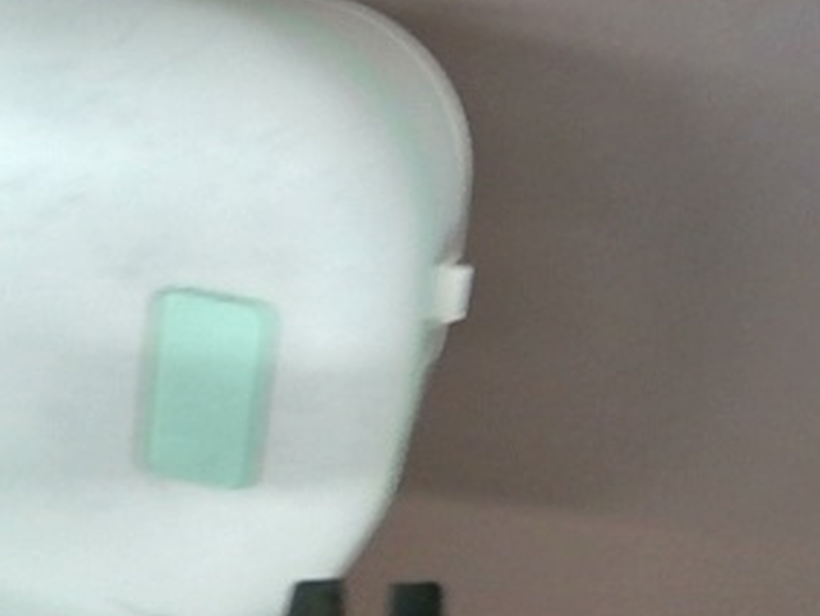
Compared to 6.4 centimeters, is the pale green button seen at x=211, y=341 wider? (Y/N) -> N
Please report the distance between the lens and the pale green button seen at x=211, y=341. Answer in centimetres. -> approx. 23.7 centimeters
